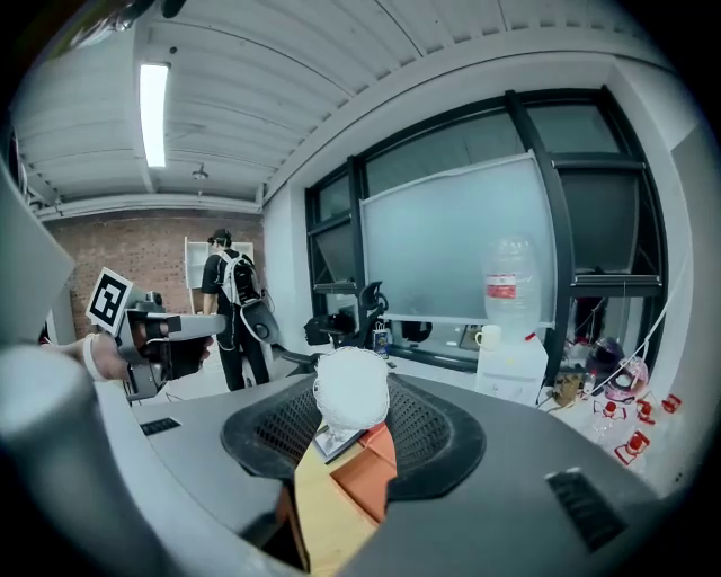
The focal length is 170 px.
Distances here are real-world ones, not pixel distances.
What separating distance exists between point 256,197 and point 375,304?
2.802 metres

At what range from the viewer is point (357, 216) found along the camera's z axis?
1696 mm

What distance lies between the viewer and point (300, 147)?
1.656 m

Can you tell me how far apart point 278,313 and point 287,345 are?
1.747ft

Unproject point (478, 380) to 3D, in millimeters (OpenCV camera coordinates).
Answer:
(547, 411, 632)

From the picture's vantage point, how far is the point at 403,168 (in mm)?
1444

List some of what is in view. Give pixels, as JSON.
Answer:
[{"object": "box", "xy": [364, 475]}]

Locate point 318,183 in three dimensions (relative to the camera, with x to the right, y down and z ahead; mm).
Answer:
(-566, -1514, 2136)

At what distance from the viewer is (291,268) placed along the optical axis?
7.210 feet

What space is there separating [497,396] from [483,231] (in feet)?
3.501

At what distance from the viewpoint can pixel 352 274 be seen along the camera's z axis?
2097 mm

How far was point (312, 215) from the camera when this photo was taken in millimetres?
2335

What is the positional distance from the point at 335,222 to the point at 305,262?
2.411 feet

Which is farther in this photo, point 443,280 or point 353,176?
point 353,176

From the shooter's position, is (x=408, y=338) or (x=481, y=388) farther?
(x=408, y=338)

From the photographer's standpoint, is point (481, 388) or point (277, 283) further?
point (277, 283)

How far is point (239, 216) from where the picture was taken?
97.04 inches

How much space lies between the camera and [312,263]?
7.643 feet
